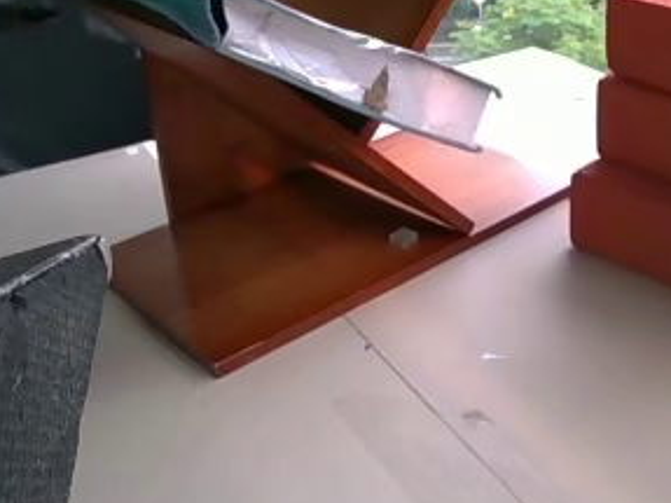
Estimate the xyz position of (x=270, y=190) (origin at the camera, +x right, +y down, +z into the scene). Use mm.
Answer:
(-45, -43, 645)

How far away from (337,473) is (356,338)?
10.1 centimetres

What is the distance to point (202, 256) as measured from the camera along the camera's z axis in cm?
57.4

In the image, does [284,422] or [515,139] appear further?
[515,139]

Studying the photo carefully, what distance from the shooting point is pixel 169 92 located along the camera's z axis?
0.598 m

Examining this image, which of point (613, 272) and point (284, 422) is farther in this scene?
point (613, 272)

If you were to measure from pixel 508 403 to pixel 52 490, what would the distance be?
37.5 centimetres

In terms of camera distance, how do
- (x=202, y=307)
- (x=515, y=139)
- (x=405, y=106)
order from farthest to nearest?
(x=515, y=139) > (x=202, y=307) > (x=405, y=106)

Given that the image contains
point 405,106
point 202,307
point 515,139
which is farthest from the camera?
point 515,139

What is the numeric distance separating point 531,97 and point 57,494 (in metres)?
0.719

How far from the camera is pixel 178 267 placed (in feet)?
1.853

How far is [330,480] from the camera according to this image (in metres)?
0.410

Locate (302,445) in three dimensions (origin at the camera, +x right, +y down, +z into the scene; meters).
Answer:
(-0.015, 0.088, 0.431)

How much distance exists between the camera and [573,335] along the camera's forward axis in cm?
48.4

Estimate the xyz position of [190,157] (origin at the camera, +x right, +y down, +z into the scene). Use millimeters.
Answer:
(-97, -64, 619)

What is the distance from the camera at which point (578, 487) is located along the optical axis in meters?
0.392

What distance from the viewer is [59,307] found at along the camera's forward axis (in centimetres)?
8.8

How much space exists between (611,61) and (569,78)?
0.279 meters

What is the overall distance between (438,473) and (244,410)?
4.05 inches

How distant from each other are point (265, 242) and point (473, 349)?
163 millimetres

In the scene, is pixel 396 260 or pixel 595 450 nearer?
pixel 595 450

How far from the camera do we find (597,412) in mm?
430

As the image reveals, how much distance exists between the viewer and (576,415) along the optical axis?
43.1 centimetres
